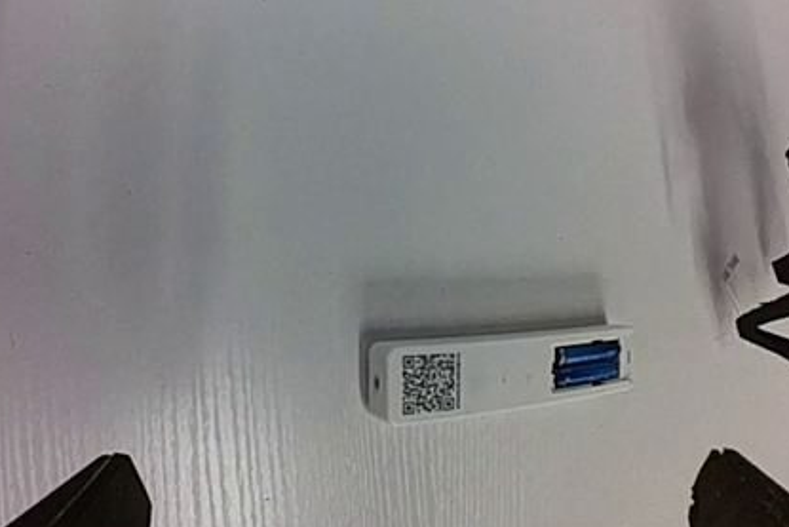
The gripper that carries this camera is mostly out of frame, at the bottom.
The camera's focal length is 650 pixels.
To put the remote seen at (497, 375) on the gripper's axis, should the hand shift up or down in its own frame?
down
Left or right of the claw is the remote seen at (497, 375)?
right
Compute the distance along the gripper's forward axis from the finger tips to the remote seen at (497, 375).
about 158 mm
